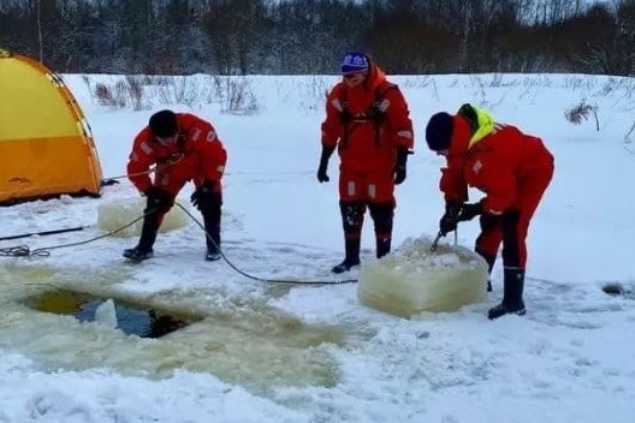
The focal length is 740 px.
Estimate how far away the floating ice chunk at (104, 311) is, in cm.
449.6
